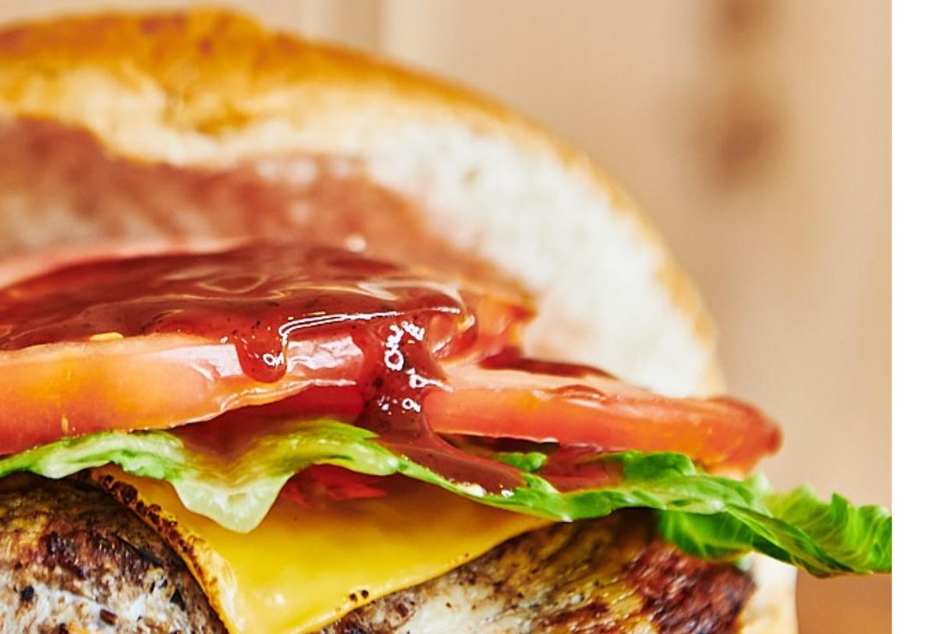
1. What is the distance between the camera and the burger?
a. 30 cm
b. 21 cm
b
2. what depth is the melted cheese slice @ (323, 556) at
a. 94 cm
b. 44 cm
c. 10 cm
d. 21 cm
d
